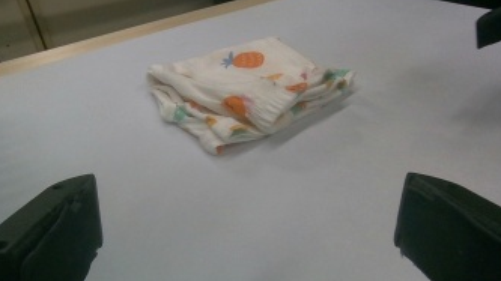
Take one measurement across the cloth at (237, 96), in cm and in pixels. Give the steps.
Physical size ~ 16.6 cm
Endpoints: (161, 115), (348, 70)
Size in pixels = sqrt((348 - 161)**2 + (115 - 70)**2) = 192 px
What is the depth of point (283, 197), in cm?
20.7
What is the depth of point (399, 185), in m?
0.211
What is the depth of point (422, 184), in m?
0.083
